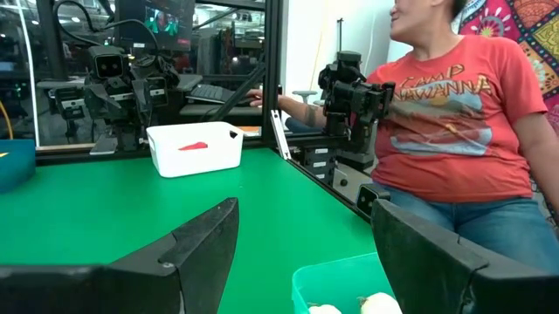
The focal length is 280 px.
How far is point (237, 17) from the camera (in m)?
3.270
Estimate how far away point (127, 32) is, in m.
0.926
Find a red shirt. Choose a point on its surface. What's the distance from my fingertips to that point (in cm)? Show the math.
Where the fingertips would meet: at (308, 208), depth ≈ 11.0 cm
Red shirt: at (451, 160), depth ≈ 67.7 cm
Ahead = object depth − fingertip depth = 67.7 − 11.0 = 56.7 cm
Right of the fingertips ≈ 39.8 cm
Down from the fingertips ≈ -1.8 cm
Total distance = √(ahead² + right² + down²) = √(56.7² + 39.8² + (-1.8)²) = 69.3 cm
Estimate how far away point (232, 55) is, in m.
3.401
